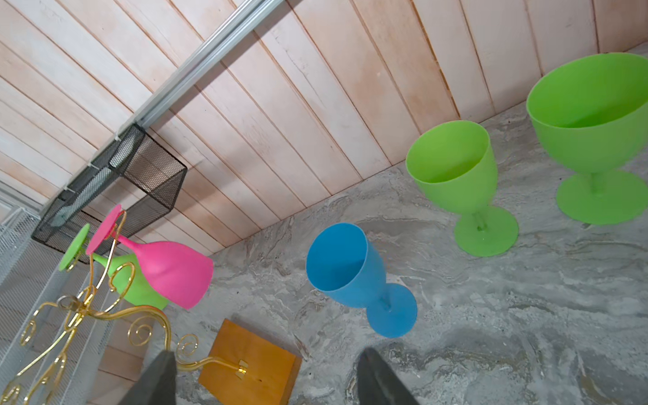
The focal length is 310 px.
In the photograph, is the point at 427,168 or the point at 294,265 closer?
the point at 427,168

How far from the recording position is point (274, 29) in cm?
46.8

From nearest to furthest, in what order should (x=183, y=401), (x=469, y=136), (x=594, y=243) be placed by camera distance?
(x=469, y=136) → (x=594, y=243) → (x=183, y=401)

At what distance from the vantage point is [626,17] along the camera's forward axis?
50.3 cm

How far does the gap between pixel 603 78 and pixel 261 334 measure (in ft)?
1.877

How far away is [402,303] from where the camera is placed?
477 millimetres

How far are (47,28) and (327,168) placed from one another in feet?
1.835

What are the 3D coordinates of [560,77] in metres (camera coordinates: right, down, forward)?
(0.227, -0.117, 0.348)

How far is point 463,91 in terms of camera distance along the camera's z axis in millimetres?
562

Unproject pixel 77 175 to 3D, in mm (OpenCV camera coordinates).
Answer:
(-535, -55, 573)

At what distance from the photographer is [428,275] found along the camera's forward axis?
1.584 feet

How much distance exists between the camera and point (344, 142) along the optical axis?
24.47 inches

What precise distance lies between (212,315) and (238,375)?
0.194 meters

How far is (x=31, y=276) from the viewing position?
0.627m

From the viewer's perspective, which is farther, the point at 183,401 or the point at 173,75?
the point at 183,401

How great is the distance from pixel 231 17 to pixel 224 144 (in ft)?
0.815

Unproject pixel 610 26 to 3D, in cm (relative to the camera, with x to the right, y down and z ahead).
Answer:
(39.5, -23.4, 51.1)

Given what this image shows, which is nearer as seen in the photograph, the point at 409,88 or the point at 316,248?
the point at 316,248

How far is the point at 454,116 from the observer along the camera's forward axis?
0.594 m

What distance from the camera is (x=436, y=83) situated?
0.551 m

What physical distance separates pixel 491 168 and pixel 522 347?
189mm

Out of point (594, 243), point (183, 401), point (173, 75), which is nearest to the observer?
point (594, 243)

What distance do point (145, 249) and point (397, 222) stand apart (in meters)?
0.410
